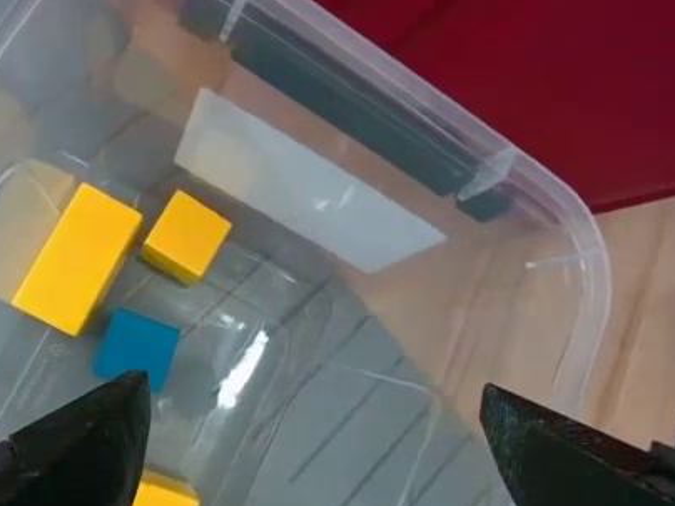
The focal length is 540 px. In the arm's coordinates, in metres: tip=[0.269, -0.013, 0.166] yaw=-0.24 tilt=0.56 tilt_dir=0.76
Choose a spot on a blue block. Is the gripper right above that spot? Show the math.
Blue block: at (141, 339)
Spot straight below the gripper: (174, 375)
Error right in the image ≈ -0.019 m
Error up in the image ≈ 0.017 m
Image right, in the arm's axes = (cos(yaw), sin(yaw)) = (cos(-0.24), sin(-0.24)) = (0.971, -0.238)
Image up, in the arm's axes = (-sin(yaw), cos(yaw)) = (0.238, 0.971)
Move = error right × image right + error up × image up = -0.019 × (0.971, -0.238) + 0.017 × (0.238, 0.971) = (-0.014, 0.021) m
New position = tip + move = (0.269, -0.013) + (-0.014, 0.021) = (0.255, 0.008) m
Distance to move = √((-0.014)² + 0.021²) = 0.025 m
Lined up (within 0.02 m)? 0.025 ≥ 0.02, so no
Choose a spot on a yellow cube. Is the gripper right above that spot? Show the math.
Yellow cube: at (187, 234)
Spot straight below the gripper: (174, 375)
Error right in the image ≈ 0.000 m
Error up in the image ≈ 0.065 m
Image right, in the arm's axes = (cos(yaw), sin(yaw)) = (cos(-0.24), sin(-0.24)) = (0.971, -0.238)
Image up, in the arm's axes = (-sin(yaw), cos(yaw)) = (0.238, 0.971)
Move = error right × image right + error up × image up = 0.000 × (0.971, -0.238) + 0.065 × (0.238, 0.971) = (0.015, 0.063) m
New position = tip + move = (0.269, -0.013) + (0.015, 0.063) = (0.284, 0.050) m
Distance to move = √(0.015² + 0.063²) = 0.065 m
Lined up (within 0.02 m)? 0.065 ≥ 0.02, so no
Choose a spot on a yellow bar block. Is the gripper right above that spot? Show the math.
Yellow bar block: at (69, 278)
Spot straight below the gripper: (174, 375)
Error right in the image ≈ -0.050 m
Error up in the image ≈ 0.042 m
Image right, in the arm's axes = (cos(yaw), sin(yaw)) = (cos(-0.24), sin(-0.24)) = (0.971, -0.238)
Image up, in the arm's axes = (-sin(yaw), cos(yaw)) = (0.238, 0.971)
Move = error right × image right + error up × image up = -0.050 × (0.971, -0.238) + 0.042 × (0.238, 0.971) = (-0.039, 0.053) m
New position = tip + move = (0.269, -0.013) + (-0.039, 0.053) = (0.230, 0.040) m
Distance to move = √((-0.039)² + 0.053²) = 0.066 m
Lined up (within 0.02 m)? 0.066 ≥ 0.02, so no
